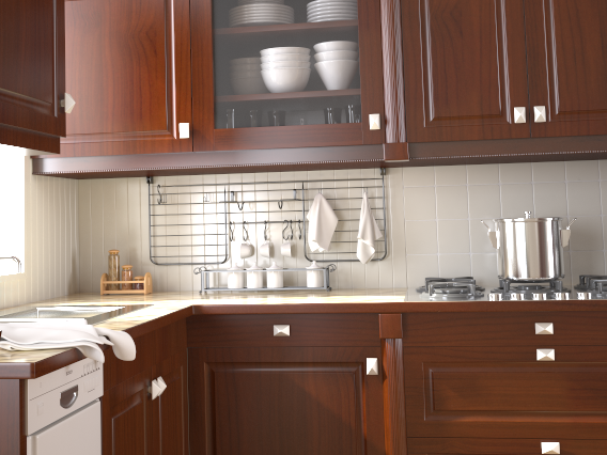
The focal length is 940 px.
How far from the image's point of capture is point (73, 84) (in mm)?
3224

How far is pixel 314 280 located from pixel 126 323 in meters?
1.09

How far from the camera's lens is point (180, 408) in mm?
2954

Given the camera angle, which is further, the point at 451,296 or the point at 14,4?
the point at 451,296

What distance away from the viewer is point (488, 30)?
120 inches

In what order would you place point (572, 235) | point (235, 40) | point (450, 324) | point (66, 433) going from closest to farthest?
point (66, 433) < point (450, 324) < point (235, 40) < point (572, 235)

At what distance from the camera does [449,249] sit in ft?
11.5

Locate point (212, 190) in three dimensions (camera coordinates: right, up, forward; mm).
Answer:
(-352, 142, 3632)

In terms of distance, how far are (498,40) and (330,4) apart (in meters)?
0.56

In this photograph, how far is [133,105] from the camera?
3197 mm

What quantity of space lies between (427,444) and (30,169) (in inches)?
63.3

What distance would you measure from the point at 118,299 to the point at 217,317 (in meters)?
0.45

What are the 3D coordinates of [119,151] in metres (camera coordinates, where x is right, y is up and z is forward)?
(-0.63, 0.26, 3.20)

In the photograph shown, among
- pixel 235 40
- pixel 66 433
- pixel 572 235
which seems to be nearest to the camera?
pixel 66 433

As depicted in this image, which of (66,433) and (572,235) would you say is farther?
(572,235)

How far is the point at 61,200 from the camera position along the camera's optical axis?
11.6 ft

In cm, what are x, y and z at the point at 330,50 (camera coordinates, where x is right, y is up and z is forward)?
(9, 59, 311)

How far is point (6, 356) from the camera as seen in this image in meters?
1.90

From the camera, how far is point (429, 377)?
2.96m

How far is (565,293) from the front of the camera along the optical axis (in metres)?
2.92

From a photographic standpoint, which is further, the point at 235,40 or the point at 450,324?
the point at 235,40

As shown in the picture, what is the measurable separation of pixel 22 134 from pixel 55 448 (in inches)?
28.2

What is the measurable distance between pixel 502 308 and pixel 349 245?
0.82 m
